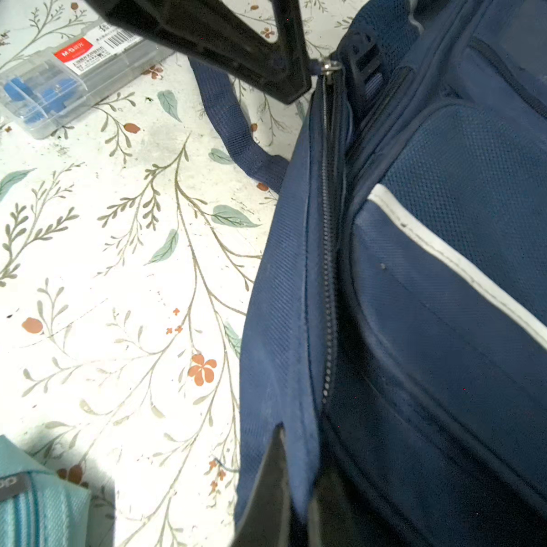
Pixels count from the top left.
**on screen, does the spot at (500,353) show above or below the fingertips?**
above

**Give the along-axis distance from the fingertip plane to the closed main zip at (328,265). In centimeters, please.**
2.3 cm

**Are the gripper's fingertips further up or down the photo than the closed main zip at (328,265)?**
down

